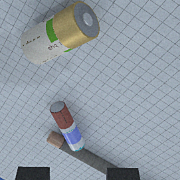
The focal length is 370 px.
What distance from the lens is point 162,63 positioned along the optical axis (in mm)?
254

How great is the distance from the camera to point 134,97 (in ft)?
0.935

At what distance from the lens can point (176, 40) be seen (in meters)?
0.238

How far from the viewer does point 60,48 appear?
23.7 centimetres

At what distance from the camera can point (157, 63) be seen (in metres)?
0.255
